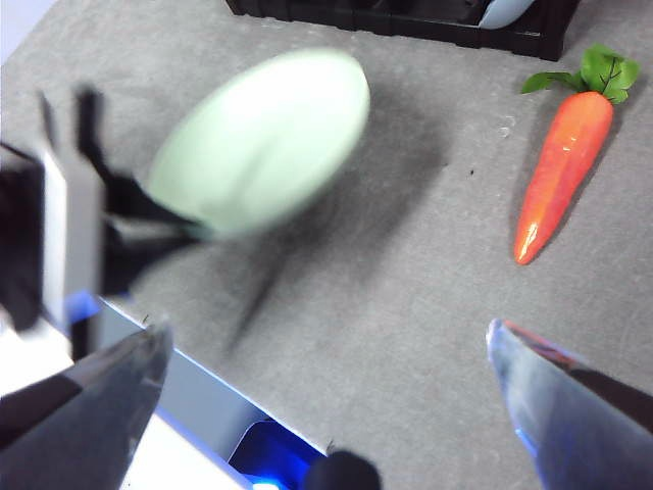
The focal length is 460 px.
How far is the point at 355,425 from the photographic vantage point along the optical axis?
1.118 feet

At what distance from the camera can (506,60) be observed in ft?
1.40

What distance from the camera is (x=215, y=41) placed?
1.904 ft

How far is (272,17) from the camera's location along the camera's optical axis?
562 millimetres

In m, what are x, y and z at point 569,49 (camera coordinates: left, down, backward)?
(-0.209, -0.173, -0.411)

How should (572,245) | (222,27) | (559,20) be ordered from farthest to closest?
(222,27) > (559,20) > (572,245)

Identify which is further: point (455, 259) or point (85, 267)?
point (455, 259)

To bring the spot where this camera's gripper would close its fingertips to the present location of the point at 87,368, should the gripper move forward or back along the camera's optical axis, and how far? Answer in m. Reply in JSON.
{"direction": "back", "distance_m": 0.036}

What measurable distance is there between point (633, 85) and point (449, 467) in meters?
0.33

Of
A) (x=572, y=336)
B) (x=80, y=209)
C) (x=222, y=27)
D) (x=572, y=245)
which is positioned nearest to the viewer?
(x=80, y=209)

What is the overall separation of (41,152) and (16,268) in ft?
0.22

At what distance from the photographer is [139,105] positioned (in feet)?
1.89

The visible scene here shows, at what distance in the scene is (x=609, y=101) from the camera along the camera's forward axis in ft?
1.13

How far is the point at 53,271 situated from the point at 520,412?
0.24 metres

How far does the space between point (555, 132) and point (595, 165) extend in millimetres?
45

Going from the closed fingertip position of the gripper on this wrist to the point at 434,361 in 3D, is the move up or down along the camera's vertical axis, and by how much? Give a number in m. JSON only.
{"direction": "down", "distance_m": 0.062}

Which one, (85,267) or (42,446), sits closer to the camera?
(42,446)

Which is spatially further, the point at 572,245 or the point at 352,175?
the point at 352,175

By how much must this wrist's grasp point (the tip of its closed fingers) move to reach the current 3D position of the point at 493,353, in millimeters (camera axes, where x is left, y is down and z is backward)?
(-46, 6, 2)

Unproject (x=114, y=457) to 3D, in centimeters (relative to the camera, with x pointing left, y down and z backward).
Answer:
(4.8, 4.7, -10.1)

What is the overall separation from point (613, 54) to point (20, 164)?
0.41 m

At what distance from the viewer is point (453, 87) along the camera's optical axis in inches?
17.08

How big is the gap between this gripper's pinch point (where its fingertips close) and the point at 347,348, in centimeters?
24.0

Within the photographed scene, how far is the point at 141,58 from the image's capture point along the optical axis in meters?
0.62

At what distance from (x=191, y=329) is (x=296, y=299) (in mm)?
105

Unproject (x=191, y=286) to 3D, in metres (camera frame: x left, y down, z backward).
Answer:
(0.137, 0.041, -0.439)

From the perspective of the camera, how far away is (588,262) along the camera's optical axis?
1.094 ft
